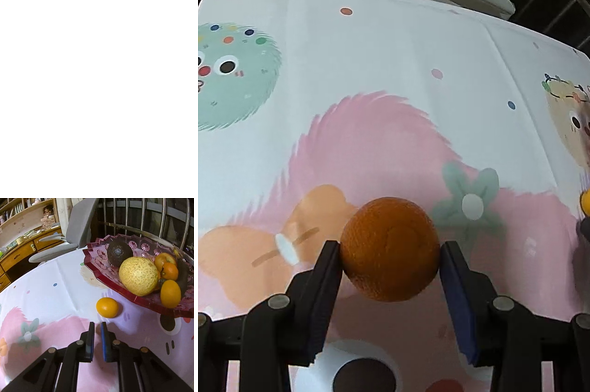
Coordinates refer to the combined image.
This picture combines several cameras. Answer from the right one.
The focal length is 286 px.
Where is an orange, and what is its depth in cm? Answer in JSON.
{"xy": [390, 249], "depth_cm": 10.0}
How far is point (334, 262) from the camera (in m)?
0.102
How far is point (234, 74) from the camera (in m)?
0.190
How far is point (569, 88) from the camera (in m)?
0.346
